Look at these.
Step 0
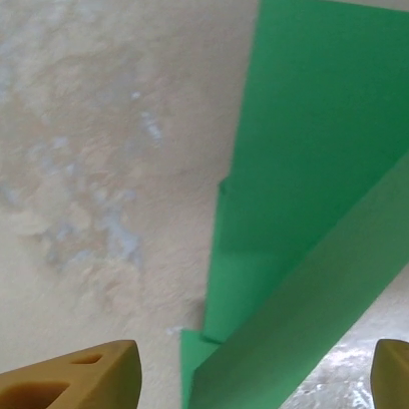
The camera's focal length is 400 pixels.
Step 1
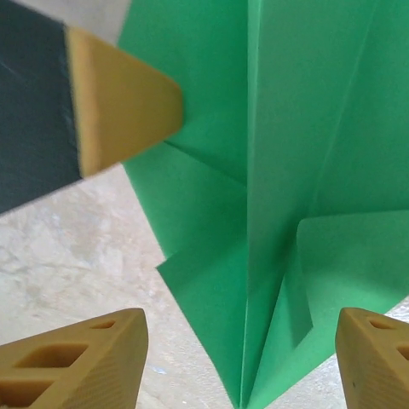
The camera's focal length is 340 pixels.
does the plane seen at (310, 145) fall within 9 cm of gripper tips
Yes.
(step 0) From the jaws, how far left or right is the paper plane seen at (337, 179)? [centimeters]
right: 2.4
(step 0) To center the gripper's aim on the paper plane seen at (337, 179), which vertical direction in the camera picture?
up
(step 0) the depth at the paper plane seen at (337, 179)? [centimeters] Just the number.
12.0
